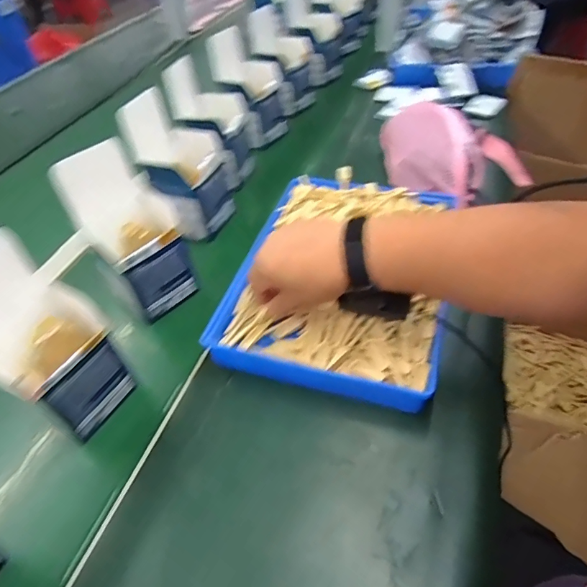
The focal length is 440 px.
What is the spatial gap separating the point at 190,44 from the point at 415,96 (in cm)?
71.9

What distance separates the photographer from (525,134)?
3.086 feet

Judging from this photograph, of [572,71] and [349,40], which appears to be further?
[349,40]

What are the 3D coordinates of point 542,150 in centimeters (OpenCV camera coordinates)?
(53.3, -30.6, 95.0)

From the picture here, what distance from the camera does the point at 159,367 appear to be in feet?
1.755

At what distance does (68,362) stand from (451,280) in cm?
34.1

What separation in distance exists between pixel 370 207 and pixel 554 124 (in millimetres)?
582

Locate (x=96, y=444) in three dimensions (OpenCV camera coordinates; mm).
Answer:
(-209, 160, 471)

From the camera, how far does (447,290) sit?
1.252 ft

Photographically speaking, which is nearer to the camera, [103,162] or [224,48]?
[103,162]

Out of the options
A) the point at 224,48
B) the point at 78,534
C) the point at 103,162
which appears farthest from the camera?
the point at 224,48

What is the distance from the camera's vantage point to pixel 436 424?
409mm

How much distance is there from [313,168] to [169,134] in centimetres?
28.9

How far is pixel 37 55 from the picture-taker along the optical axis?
228.3cm

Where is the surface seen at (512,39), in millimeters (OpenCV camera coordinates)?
(445, -517, 903)

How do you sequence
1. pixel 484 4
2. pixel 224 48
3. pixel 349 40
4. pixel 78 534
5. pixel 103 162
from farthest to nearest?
pixel 349 40
pixel 484 4
pixel 224 48
pixel 103 162
pixel 78 534

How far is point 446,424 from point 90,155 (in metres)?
0.456

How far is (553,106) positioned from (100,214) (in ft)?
2.784

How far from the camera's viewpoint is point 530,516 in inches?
20.69

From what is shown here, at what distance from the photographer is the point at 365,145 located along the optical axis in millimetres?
818

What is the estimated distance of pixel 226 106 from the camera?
0.719 m

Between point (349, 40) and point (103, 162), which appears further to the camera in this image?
point (349, 40)

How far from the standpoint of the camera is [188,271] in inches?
21.41
